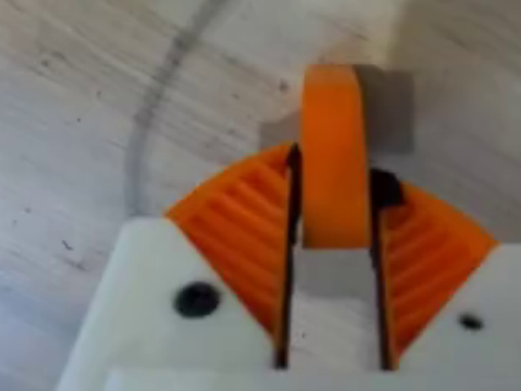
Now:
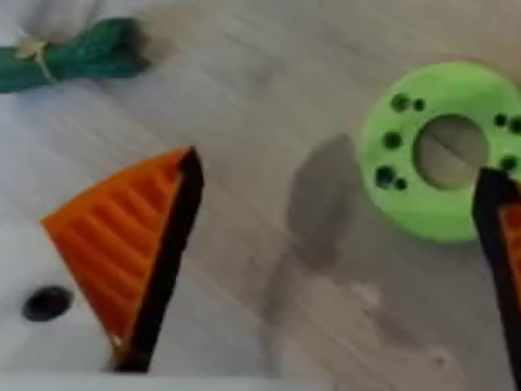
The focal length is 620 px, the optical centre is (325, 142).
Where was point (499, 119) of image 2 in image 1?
out of view
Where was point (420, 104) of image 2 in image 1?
out of view
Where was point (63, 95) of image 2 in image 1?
out of view
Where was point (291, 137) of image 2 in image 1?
out of view
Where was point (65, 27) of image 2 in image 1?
out of view
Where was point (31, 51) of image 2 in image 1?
out of view
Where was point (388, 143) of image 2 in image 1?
out of view
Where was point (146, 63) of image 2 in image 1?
out of view
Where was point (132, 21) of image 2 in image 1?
out of view
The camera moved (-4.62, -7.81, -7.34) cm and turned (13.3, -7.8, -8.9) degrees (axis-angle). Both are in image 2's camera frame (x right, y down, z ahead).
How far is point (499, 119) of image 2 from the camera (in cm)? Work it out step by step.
In image 1: out of view, so can't triangulate
Estimated depth: about 30.0 cm
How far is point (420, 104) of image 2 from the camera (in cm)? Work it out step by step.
In image 1: out of view, so can't triangulate
Estimated depth: about 31.0 cm
